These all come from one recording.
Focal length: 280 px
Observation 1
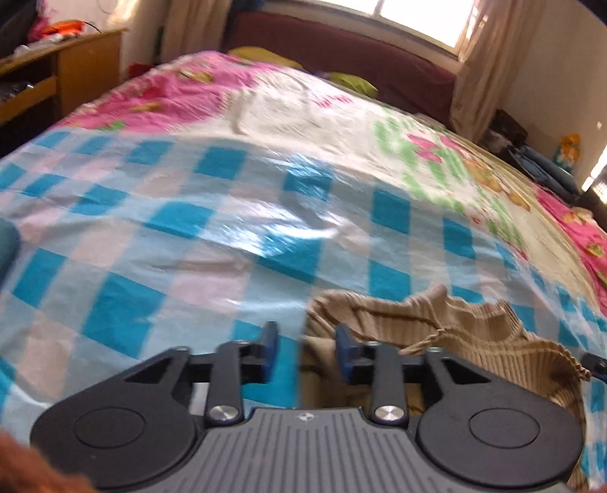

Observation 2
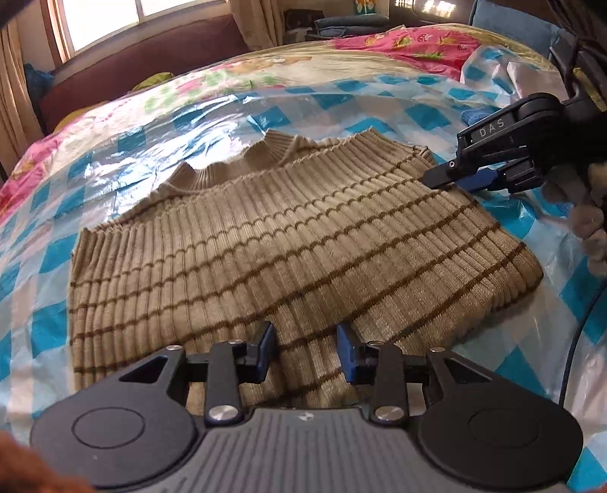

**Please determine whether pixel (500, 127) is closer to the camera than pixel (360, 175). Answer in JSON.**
{"answer": true}

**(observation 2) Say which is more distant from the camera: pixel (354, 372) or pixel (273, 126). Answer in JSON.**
{"answer": "pixel (273, 126)"}

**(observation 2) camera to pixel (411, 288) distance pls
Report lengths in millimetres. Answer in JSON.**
{"answer_mm": 173}

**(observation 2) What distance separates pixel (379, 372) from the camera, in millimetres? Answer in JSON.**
{"answer_mm": 81}

